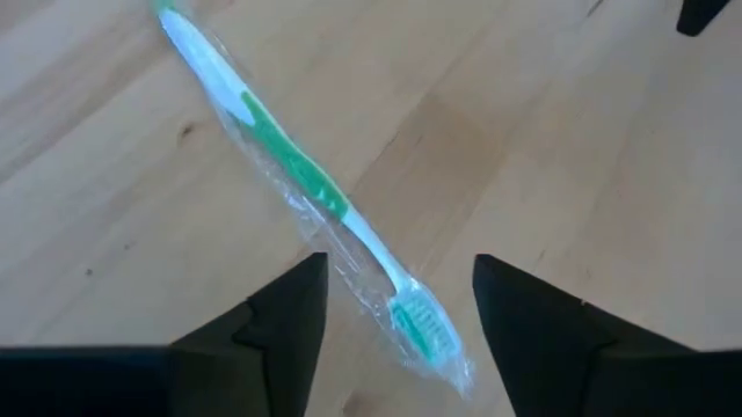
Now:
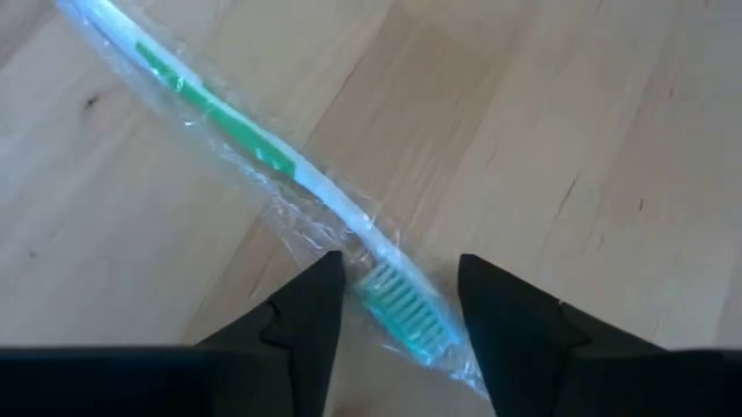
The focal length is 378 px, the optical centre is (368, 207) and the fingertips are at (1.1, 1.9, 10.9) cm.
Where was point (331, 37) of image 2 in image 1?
[378, 111]
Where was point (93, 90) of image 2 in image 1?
[189, 120]
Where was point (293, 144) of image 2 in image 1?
[343, 190]
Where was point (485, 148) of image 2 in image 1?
[483, 216]
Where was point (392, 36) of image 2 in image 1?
[425, 117]
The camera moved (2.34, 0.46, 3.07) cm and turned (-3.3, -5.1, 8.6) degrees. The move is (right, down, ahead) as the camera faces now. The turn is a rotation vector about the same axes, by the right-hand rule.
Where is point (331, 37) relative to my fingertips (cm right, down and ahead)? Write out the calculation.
Same point in image 1: (378, 111)
Lens distortion: small
Corrected for the turn = (378, 111) rotated by (3.3, 5.1, -8.6) degrees = (396, 84)
Disparity in x = 396 - 331 = 65 px
Pixels from centre = 396 - 368 = 28 px
Depth = (focal length × move right - pixels from centre × move ahead) / disparity = (378 × 2.34 - 28 × 3.07) / 65 = (884.52 - 85.96) / 65 = 798.56 / 65 = 12.3 cm
Right of the camera = (x - centre x) × depth / focal length = (331 - 368) × 12.3 / 378 = -1.2 cm
Down from the camera = (y - centre y) × depth / focal length = (37 - 207) × 12.3 / 378 = -5.5 cm
Offset = (right, down, depth) - fingertips = (-1.2, -5.5, 12.3) - (1.1, 1.9, 10.9) = (-2.3, -7.4, 1.4) cm
Would closing now pinch that exact spot? no
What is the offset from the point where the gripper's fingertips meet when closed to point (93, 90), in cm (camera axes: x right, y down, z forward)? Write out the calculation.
Same point in image 1: (189, 120)
Lens distortion: small
Corrected for the turn = (189, 120) rotated by (3.3, 5.1, -8.6) degrees = (214, 125)
Disparity in x = 214 - 93 = 121 px
Pixels from centre = 214 - 368 = -154 px
Depth = (focal length × move right - pixels from centre × move ahead) / disparity = (378 × 2.34 - (-154) × 3.07) / 121 = (884.52 - (-472.78)) / 121 = 1357.3 / 121 = 11.2 cm
Right of the camera ≈ -8.3 cm
Down from the camera ≈ -3.5 cm
Offset = (right, down, depth) - fingertips = (-8.3, -3.5, 11.2) - (1.1, 1.9, 10.9) = (-9.4, -5.4, 0.3) cm
Would closing now pinch that exact spot? no
